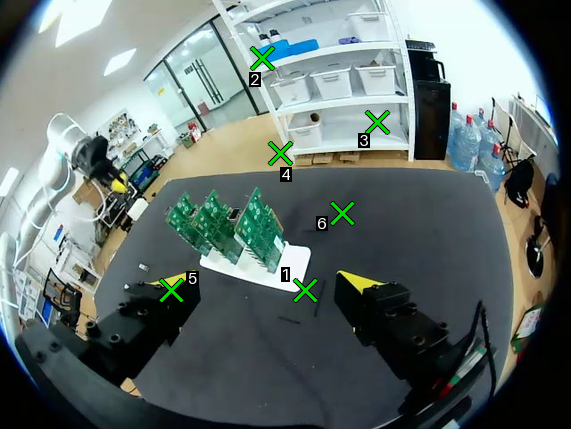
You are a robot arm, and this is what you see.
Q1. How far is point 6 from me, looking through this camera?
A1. about 33.2 cm

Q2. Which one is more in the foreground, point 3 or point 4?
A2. point 3

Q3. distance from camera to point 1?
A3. about 26.3 cm

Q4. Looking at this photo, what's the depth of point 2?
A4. about 107.7 cm

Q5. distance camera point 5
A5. about 6.8 cm

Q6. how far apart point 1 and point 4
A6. about 190.7 cm

